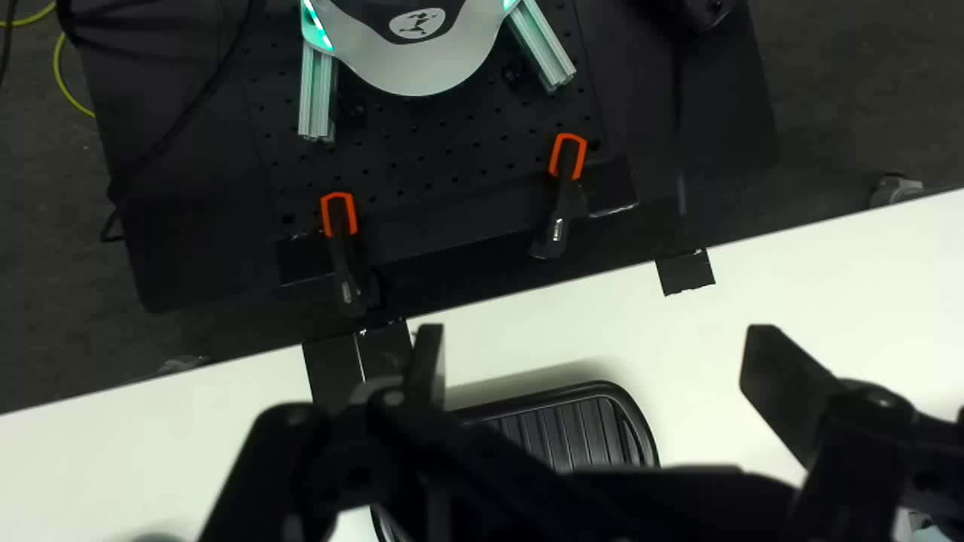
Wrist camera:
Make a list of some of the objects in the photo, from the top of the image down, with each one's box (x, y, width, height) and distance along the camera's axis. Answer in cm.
black perforated metal plate: [238, 0, 368, 236]; 50.0 cm
black perforated metal plate: [77, 0, 699, 319]; 50.2 cm
orange black clamp: [529, 133, 59, 126]; 48.7 cm
orange black clamp: [320, 192, 59, 126]; 46.9 cm

